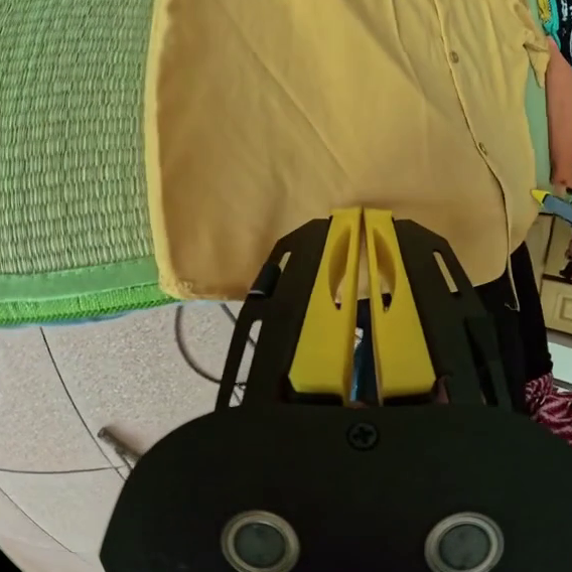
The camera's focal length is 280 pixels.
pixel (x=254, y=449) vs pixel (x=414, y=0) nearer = pixel (x=254, y=449)
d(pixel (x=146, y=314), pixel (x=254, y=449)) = 73 centimetres
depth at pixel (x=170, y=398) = 80 centimetres
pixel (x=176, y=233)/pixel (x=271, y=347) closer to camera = pixel (x=271, y=347)
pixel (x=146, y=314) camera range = 70 centimetres
